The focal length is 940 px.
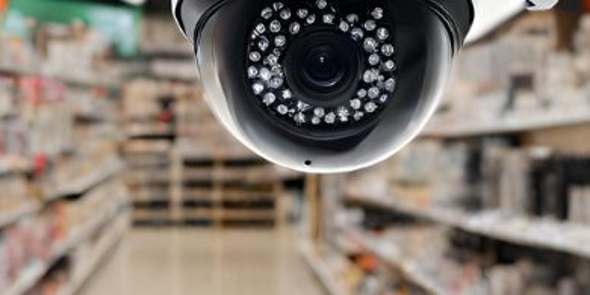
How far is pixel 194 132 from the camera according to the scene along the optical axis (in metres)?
14.1

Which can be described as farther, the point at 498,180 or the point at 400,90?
the point at 498,180

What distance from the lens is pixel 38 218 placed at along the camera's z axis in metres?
6.99

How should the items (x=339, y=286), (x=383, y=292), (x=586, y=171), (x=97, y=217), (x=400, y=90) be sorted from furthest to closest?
1. (x=97, y=217)
2. (x=339, y=286)
3. (x=383, y=292)
4. (x=586, y=171)
5. (x=400, y=90)

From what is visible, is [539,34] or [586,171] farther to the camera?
[539,34]

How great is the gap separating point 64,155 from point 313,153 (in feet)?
26.3

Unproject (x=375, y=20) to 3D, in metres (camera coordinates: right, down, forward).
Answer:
(0.06, -0.09, 0.71)

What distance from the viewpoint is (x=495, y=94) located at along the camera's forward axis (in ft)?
14.8

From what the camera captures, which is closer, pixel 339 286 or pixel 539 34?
pixel 539 34

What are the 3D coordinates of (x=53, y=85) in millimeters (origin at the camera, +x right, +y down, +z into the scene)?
(-2043, -527, 7868)

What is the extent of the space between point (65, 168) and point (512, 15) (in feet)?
14.5

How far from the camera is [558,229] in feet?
11.0

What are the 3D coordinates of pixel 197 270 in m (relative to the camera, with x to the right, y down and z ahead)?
(-1.01, 1.26, 9.64)

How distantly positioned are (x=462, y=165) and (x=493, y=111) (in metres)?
0.36

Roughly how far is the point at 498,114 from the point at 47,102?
4309 mm

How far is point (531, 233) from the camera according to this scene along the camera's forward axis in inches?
136

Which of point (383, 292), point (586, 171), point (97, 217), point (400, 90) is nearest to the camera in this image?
point (400, 90)

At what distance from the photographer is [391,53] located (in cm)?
72

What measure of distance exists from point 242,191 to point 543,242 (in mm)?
10822

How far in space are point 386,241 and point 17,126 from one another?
2.60 metres

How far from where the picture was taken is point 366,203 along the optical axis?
7806 millimetres

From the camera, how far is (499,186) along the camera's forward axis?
4064 millimetres

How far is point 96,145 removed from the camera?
10128 mm
